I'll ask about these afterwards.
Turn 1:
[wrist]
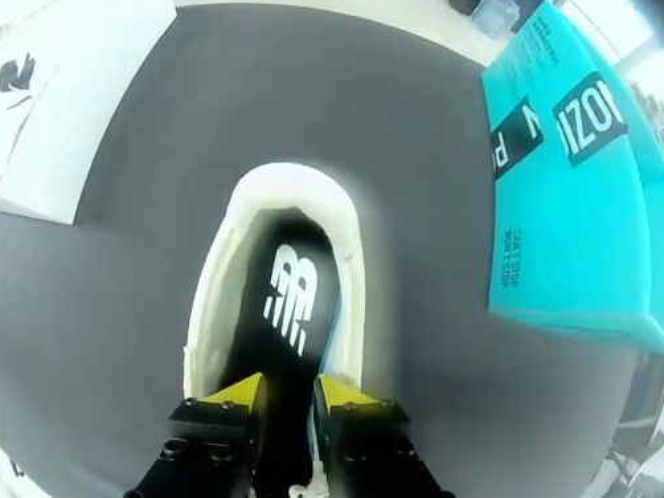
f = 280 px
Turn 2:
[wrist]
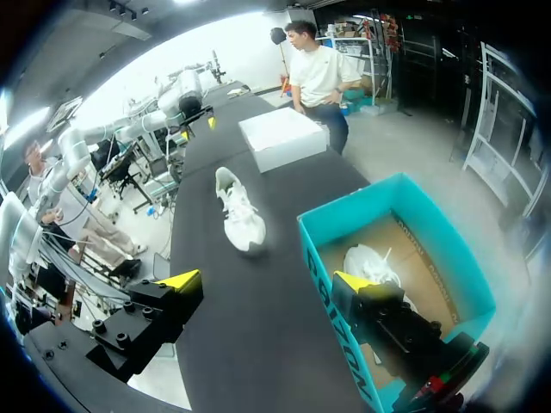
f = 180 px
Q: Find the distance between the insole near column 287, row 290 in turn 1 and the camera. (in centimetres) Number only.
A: 14.8
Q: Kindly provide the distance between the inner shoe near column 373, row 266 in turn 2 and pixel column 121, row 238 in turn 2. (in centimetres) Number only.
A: 207.7
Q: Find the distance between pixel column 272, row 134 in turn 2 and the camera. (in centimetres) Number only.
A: 69.2
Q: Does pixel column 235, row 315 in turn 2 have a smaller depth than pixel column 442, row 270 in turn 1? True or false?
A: False
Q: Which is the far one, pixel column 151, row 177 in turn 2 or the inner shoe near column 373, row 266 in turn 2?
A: pixel column 151, row 177 in turn 2
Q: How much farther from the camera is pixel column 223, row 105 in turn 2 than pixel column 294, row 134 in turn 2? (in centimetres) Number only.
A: 101.8
